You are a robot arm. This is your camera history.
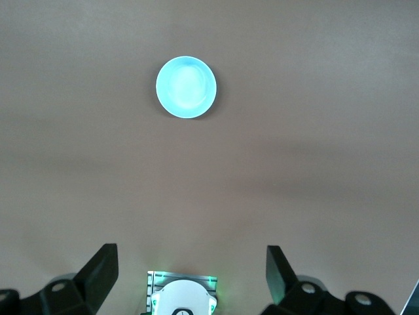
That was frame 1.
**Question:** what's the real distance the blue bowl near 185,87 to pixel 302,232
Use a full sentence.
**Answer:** The 3D distance between the blue bowl near 185,87 and pixel 302,232 comes to 466 mm.

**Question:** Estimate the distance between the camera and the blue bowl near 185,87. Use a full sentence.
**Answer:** The distance from the camera to the blue bowl near 185,87 is 542 mm.

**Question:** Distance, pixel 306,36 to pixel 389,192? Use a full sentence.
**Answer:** Measured point to point, pixel 306,36 and pixel 389,192 are 431 mm apart.

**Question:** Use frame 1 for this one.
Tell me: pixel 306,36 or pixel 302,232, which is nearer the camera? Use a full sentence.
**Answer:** Between pixel 306,36 and pixel 302,232, the one that comes first in depth is pixel 306,36.

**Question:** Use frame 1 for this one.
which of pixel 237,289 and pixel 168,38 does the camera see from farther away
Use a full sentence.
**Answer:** Looking at pixel 237,289 and pixel 168,38, the one further back is pixel 237,289.

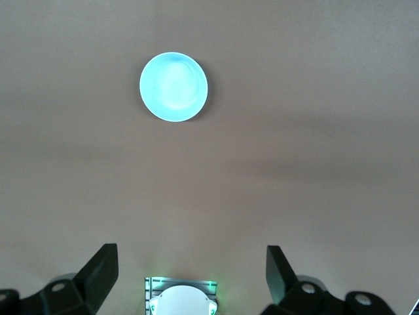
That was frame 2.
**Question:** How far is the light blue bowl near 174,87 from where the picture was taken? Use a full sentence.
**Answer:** The scene depth at the light blue bowl near 174,87 is 485 mm.

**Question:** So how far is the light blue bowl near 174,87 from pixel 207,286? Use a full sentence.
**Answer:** The distance from the light blue bowl near 174,87 to pixel 207,286 is 525 mm.

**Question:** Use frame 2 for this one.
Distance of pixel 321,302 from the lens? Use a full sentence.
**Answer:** The estimated depth of pixel 321,302 from the camera is 98 mm.

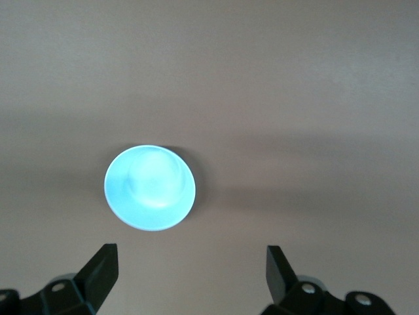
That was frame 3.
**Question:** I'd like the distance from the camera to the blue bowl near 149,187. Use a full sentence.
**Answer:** The blue bowl near 149,187 has a depth from the camera of 373 mm.

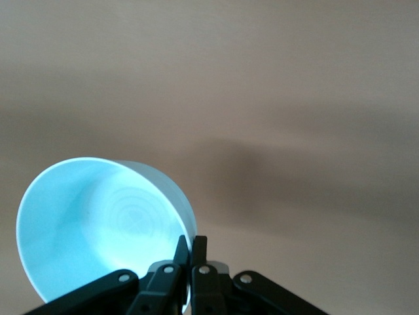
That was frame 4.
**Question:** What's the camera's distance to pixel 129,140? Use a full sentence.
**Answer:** The distance between the lens and pixel 129,140 is 349 mm.

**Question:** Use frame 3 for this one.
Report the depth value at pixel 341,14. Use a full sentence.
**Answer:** Relative to the camera, pixel 341,14 sits at a depth of 320 mm.

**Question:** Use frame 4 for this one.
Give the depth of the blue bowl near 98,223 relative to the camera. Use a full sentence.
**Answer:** Relative to the camera, the blue bowl near 98,223 sits at a depth of 193 mm.

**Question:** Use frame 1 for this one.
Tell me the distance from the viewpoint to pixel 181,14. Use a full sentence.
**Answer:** Measured from the camera, pixel 181,14 is 498 mm away.

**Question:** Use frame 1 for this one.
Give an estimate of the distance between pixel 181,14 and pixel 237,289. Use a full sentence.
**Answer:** The distance of pixel 181,14 from pixel 237,289 is about 707 mm.

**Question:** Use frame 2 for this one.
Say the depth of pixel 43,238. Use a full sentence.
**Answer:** Pixel 43,238 sits 624 mm from the camera.

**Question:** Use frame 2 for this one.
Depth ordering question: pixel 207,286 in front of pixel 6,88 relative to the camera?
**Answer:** No

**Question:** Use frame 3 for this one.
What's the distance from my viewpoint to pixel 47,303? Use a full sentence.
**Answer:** The image puts pixel 47,303 at a depth of 96 mm.

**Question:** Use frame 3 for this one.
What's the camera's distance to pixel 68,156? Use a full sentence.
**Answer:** The camera sees pixel 68,156 at a depth of 363 mm.

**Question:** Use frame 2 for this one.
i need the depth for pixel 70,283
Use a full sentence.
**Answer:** The estimated depth of pixel 70,283 from the camera is 108 mm.

